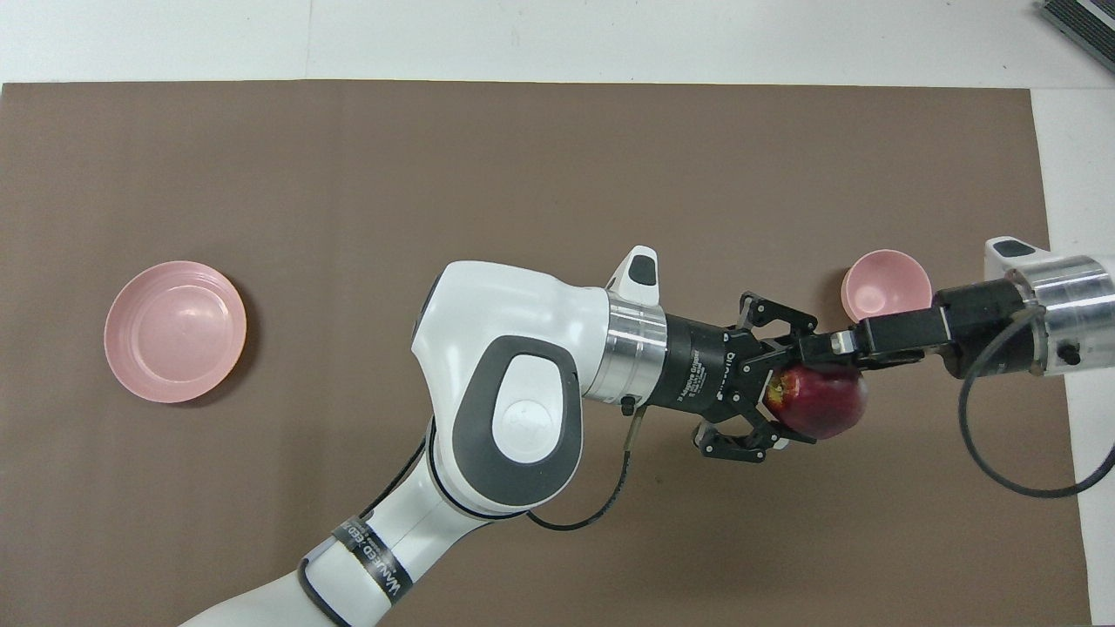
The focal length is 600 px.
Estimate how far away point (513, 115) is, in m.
0.927
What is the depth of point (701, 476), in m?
0.852
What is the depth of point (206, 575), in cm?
81.6
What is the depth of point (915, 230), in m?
0.899
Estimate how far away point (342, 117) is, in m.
0.925
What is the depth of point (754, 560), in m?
0.835
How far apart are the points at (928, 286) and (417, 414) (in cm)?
75.0
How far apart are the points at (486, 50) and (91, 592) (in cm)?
96.2
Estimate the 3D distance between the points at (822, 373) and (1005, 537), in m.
0.607
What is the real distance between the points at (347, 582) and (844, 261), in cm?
79.4
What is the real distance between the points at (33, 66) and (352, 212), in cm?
56.6
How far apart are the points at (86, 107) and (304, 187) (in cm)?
37.9
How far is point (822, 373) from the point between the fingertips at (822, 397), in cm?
4.4
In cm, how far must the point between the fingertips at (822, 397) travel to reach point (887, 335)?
10.2
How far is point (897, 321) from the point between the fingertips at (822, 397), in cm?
10.7
